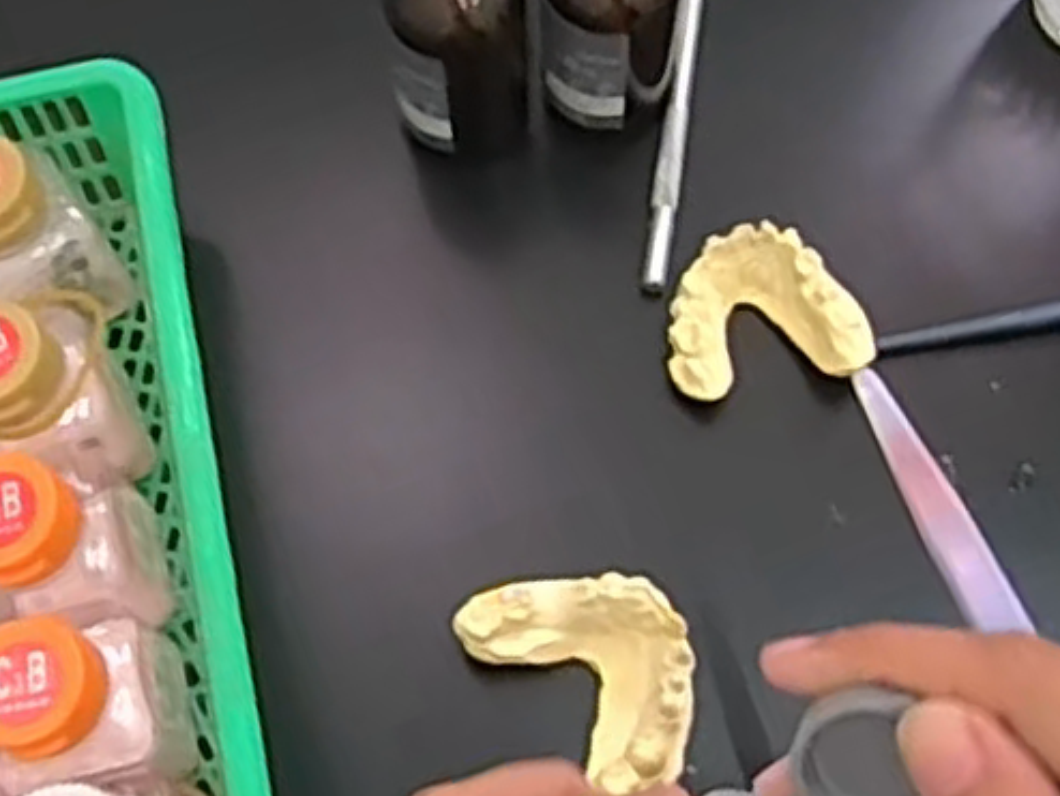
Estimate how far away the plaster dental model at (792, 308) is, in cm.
42.4
